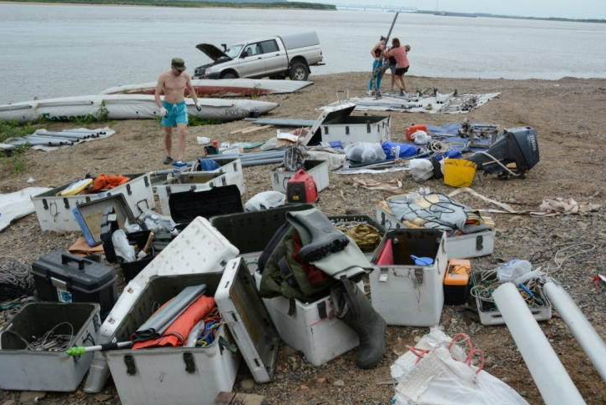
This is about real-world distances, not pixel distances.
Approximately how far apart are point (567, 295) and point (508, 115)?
8.94 meters

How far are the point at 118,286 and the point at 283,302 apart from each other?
6.69 ft

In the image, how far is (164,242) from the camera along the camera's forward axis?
5127 mm

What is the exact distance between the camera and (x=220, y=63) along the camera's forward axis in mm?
16871

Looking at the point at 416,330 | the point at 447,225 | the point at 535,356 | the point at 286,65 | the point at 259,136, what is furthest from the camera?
the point at 286,65

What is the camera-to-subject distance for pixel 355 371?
3472mm

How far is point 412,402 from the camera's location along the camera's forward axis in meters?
2.62

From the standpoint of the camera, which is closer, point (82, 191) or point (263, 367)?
point (263, 367)

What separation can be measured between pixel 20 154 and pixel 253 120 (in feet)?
16.2

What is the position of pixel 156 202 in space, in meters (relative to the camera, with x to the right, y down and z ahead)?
(-1.96, 0.00, 7.20)

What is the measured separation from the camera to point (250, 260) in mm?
4775

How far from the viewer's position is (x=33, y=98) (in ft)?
63.4

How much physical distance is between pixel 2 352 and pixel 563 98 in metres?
14.0

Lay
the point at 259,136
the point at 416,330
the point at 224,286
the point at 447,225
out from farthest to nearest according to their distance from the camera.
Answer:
the point at 259,136
the point at 447,225
the point at 416,330
the point at 224,286

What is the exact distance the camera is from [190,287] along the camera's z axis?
149 inches

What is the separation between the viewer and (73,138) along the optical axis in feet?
38.8

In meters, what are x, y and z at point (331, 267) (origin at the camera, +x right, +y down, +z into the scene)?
(0.17, 0.39, 3.26)

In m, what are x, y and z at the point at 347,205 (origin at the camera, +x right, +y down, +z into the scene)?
(0.54, 0.03, 6.56)

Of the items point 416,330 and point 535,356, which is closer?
point 535,356

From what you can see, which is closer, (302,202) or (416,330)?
(416,330)

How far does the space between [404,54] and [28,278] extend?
12.1m

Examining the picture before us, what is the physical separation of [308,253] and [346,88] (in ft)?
46.5

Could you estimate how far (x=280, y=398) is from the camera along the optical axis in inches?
129
